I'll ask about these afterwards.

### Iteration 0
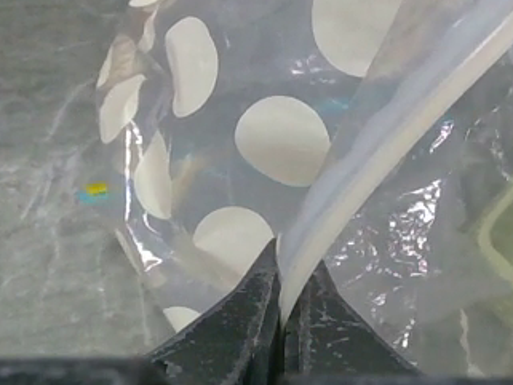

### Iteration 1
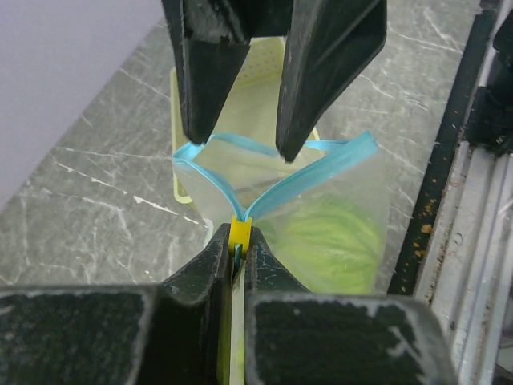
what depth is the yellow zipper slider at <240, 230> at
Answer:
Approximately 12 centimetres.
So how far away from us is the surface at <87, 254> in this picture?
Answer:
The surface at <87, 254> sits about 52 centimetres away.
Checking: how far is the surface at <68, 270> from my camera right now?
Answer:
That's 51 centimetres.
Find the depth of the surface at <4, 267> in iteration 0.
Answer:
Around 40 centimetres.
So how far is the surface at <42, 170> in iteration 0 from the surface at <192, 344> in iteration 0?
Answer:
Close to 36 centimetres.
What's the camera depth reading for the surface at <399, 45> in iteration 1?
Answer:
Its depth is about 58 centimetres.
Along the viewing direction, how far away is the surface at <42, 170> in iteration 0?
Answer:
42 centimetres, roughly.
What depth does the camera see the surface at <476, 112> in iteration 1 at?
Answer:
Estimated at 47 centimetres.
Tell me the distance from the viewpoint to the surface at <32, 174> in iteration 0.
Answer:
I'd say 42 centimetres.
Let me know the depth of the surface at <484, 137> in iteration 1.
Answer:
It's roughly 44 centimetres from the lens.
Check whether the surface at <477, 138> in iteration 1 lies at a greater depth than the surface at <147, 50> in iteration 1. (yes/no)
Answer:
no
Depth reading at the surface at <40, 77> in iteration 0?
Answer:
That's 44 centimetres.
